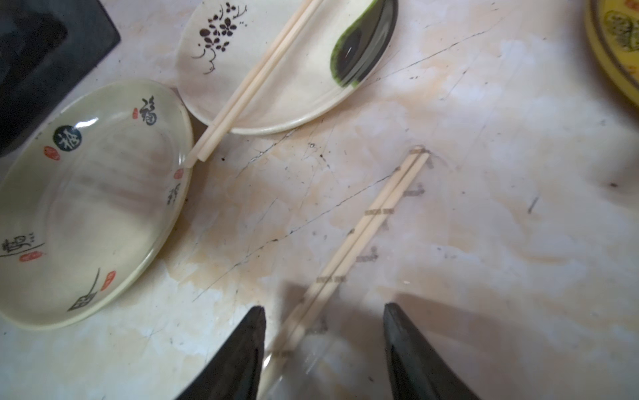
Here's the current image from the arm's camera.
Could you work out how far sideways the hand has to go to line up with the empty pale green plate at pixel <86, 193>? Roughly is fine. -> Roughly 7 in left.
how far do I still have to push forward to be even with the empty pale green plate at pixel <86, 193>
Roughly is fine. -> Close to 3 in.
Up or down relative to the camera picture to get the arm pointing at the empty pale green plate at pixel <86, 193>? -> Go up.
